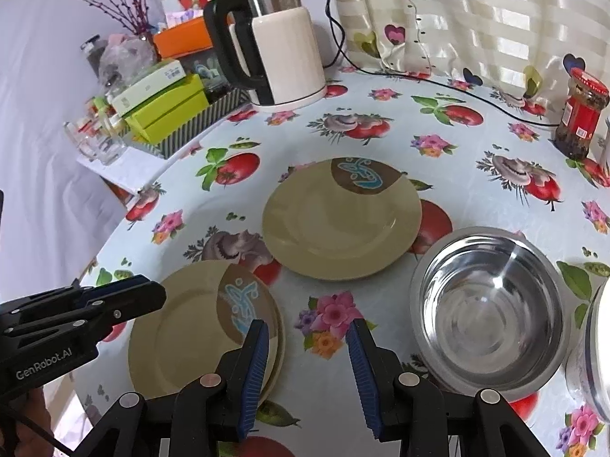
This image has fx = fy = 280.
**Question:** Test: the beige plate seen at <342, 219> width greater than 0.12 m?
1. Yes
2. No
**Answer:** 1

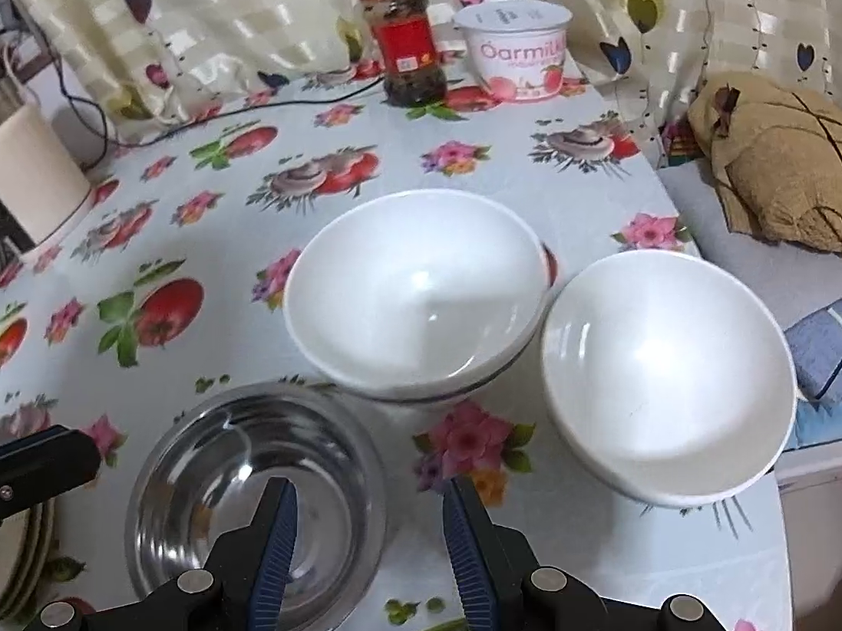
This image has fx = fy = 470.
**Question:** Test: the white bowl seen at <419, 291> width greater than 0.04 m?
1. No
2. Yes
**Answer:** 2

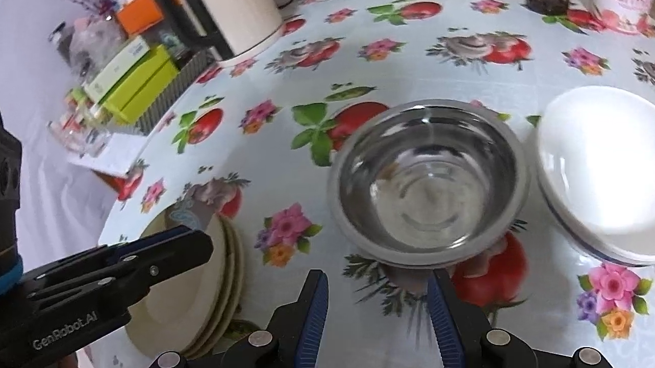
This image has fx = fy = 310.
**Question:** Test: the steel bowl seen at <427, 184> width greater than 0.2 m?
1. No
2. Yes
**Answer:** 1

